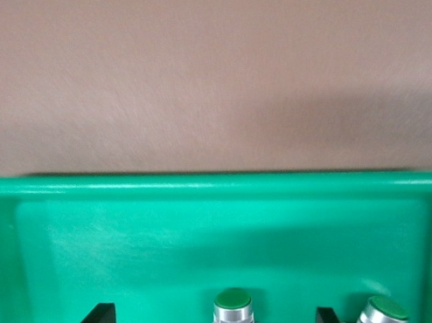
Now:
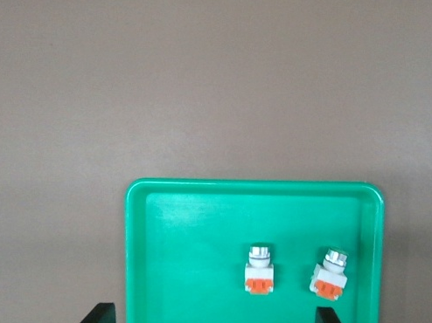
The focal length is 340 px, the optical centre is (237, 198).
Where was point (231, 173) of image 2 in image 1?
[171, 158]
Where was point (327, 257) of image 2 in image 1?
[364, 318]
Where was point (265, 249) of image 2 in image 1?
[243, 311]
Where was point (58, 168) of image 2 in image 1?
out of view
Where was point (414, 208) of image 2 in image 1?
out of view
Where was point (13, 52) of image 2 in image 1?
out of view
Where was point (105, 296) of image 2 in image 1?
out of view
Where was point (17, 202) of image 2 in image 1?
out of view
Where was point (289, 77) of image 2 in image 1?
out of view
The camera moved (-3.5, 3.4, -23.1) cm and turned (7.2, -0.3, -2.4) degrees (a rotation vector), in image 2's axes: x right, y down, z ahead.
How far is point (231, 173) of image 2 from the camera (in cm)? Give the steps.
Match in image 1: (171, 158)
Lens distortion: small
Without the rotation = (171, 158) rotated by (-7.2, 0.3, 2.4) degrees = (174, 198)
Disparity in x = 174 - 231 = -57 px
Pixels from centre = 174 - 237 = -63 px
Depth = (focal length × move right - pixels from centre × move ahead) / disparity = (340 × (-3.5) - (-63) × (-23.1)) / (-57) = (-1190 - 1455.3) / (-57) = -2645.3 / (-57) = 46.4 cm
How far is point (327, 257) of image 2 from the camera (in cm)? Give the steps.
Match in image 1: (364, 318)
Lens distortion: small
Without the rotation = (364, 318) rotated by (-7.2, 0.3, 2.4) degrees = (367, 375)
Disparity in y = 375 - 257 = 118 px
Pixels from centre = 375 - 198 = 177 px
Depth = (focal length × move down - pixels from centre × move ahead) / disparity = (340 × 3.4 - 177 × (-23.1)) / 118 = (1156 - (-4088.7)) / 118 = 5244.7 / 118 = 44.4 cm
